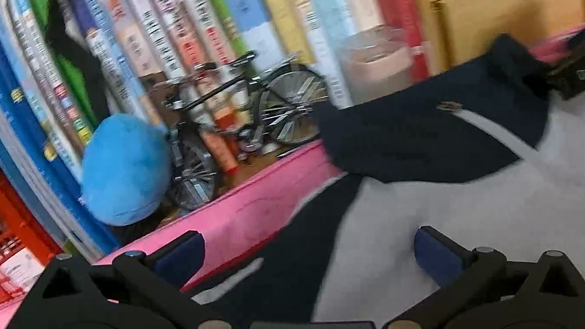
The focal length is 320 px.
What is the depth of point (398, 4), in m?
0.221
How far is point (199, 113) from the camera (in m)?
0.226
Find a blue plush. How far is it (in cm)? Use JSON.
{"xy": [125, 175], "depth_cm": 18.1}
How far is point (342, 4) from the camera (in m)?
0.228
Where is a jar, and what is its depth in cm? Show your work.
Location: (377, 62)
Edge pixels: (343, 73), (410, 51)
Size in the image = √((410 - 343)² + (73 - 51)²) = 71 px
Actual size ≈ 5.7 cm
Distance from the camera = focal length · actual size / size in the image = 320 · 5.7 / 71 = 25.7 cm
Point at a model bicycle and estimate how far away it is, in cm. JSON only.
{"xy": [243, 122], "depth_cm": 24.2}
